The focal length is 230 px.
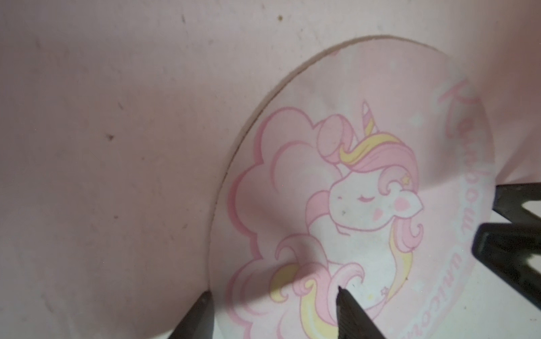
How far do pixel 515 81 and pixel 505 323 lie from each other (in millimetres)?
186

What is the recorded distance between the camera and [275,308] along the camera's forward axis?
10.7cm

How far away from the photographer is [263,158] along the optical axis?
91 millimetres

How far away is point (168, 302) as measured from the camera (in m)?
0.089

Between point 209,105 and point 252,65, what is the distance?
0.021 m

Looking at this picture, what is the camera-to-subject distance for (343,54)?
94 mm

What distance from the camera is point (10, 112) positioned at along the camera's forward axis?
64 mm

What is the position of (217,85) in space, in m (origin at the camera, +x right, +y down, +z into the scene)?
(-0.019, -0.027, 0.081)

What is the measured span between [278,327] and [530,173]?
0.642ft

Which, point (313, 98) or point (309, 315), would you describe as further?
point (309, 315)

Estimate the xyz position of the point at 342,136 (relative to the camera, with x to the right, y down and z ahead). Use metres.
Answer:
(0.032, -0.014, 0.101)

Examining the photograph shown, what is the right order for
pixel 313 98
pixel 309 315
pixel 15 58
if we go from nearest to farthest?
pixel 15 58 < pixel 313 98 < pixel 309 315

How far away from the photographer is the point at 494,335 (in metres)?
0.183

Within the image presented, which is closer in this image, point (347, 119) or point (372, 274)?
point (347, 119)

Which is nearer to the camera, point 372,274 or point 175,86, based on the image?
point 175,86

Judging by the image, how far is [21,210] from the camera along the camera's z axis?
6.9cm

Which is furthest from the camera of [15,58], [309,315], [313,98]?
[309,315]

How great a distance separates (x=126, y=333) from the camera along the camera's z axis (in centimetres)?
8.6

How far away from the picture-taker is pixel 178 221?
85 mm

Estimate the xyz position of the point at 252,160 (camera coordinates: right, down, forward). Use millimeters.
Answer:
(-7, -3, 90)

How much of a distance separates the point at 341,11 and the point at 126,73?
8.1 cm

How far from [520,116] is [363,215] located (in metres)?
0.123
